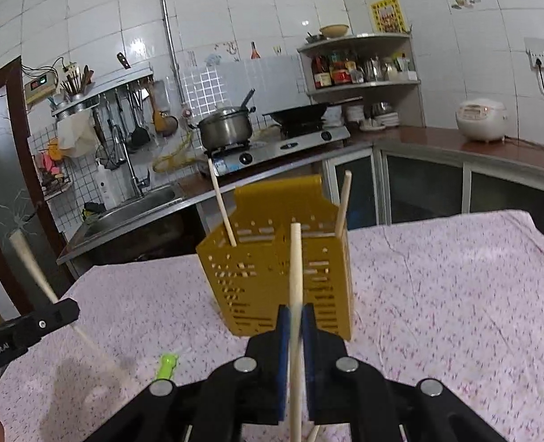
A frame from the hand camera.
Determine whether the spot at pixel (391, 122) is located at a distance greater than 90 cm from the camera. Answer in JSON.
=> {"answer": true}
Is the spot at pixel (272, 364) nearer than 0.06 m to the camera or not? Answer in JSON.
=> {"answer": false}
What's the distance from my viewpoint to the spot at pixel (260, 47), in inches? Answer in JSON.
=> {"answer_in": 58.3}
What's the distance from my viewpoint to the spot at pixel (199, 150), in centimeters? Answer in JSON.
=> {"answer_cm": 151.1}
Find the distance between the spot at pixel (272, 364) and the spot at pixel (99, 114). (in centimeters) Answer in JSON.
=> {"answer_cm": 157.7}
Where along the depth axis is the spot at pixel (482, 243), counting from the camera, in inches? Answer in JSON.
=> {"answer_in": 13.9}
